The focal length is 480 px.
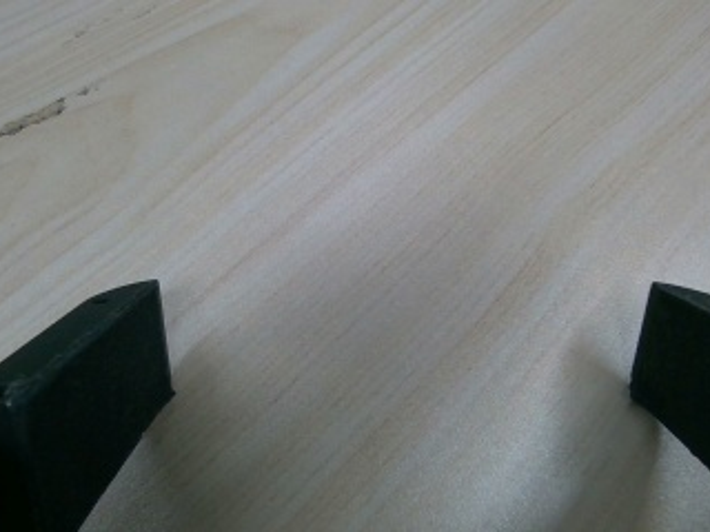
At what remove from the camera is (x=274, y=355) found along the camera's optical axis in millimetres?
101

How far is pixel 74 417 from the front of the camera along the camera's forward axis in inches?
2.44

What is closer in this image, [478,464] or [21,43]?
[478,464]

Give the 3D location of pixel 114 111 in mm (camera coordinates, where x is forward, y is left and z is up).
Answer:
(132, 66, 42)

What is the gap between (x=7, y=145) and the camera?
0.416 ft

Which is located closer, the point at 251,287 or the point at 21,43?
the point at 251,287

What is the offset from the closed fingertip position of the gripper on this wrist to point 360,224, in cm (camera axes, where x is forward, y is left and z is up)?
(0.2, 0.9, 1.7)

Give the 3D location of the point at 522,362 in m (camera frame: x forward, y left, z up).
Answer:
(0.100, -0.035, -0.020)

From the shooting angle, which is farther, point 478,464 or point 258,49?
point 258,49

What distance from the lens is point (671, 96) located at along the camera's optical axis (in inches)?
5.28

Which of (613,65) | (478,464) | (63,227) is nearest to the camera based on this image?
(478,464)

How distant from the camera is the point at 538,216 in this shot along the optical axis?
11.6cm

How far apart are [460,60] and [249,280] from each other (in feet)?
0.294

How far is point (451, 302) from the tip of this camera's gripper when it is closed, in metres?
0.013

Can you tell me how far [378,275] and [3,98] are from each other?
0.386 ft

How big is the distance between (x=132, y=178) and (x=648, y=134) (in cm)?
13.6

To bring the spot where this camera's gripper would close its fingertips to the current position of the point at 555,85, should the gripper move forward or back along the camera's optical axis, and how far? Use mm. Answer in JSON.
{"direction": "forward", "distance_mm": 23}

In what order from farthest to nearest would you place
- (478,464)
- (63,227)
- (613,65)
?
(613,65) > (63,227) > (478,464)

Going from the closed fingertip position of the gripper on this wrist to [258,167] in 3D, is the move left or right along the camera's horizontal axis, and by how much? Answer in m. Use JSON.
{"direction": "left", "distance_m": 0.035}

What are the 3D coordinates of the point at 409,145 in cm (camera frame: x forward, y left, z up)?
(12.6, -1.4, 3.2)

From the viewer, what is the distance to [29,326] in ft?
0.342

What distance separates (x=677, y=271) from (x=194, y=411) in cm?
11.1

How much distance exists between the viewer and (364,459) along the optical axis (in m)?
0.092

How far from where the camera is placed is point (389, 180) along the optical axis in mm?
121

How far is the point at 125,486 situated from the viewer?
0.090m

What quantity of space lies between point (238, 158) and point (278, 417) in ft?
0.218

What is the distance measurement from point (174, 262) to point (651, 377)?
10.2cm
